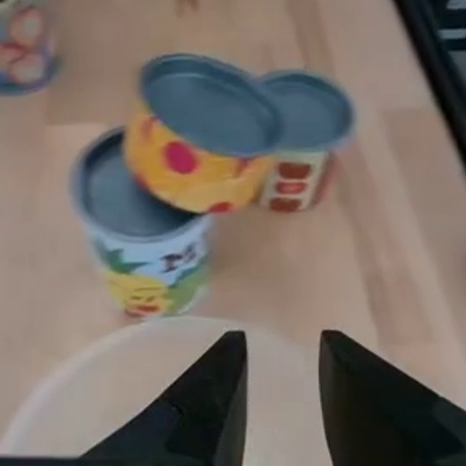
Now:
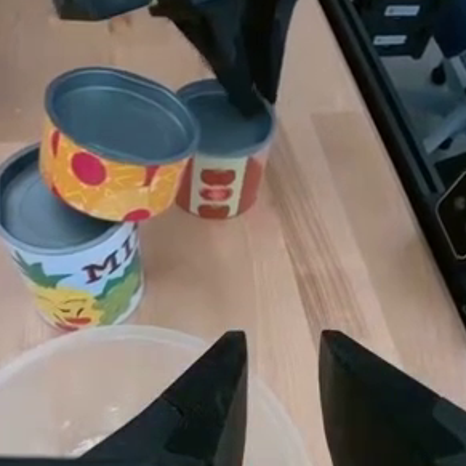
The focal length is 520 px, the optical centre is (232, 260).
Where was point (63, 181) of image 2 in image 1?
[151, 169]
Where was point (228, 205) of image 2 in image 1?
[299, 199]
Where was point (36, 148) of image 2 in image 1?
[119, 133]
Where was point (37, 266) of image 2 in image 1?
[117, 253]
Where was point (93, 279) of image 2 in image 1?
[170, 268]
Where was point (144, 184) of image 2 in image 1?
[233, 177]
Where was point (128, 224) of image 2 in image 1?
[210, 216]
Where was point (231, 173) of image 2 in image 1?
[307, 167]
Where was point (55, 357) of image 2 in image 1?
[129, 345]
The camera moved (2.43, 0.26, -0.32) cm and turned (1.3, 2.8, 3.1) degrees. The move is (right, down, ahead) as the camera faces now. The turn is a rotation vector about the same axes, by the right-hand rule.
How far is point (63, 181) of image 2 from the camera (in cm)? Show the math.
Same point in image 1: (151, 169)
Lens distortion: small
With the camera's turn undone = (151, 169) rotated by (-1.3, -2.8, -3.1) degrees = (121, 186)
Parallax in x = 121 − 63 = 58 px
Pixels from centre = 121 − 232 = -111 px
Depth = (focal length × move right − pixels from centre × move ahead) / parallax = (520 × 2.43 − (-111) × (-0.32)) / 58 = (1263.6 − 35.52) / 58 = 1228.08 / 58 = 21.2 cm
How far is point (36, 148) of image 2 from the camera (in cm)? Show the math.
Same point in image 1: (119, 133)
Lens distortion: small
With the camera's turn undone = (119, 133) rotated by (-1.3, -2.8, -3.1) degrees = (86, 151)
Parallax in x = 86 − 36 = 50 px
Pixels from centre = 86 − 232 = -146 px
Depth = (focal length × move right − pixels from centre × move ahead) / parallax = (520 × 2.43 − (-146) × (-0.32)) / 50 = (1263.6 − 46.72) / 50 = 1216.88 / 50 = 24.3 cm
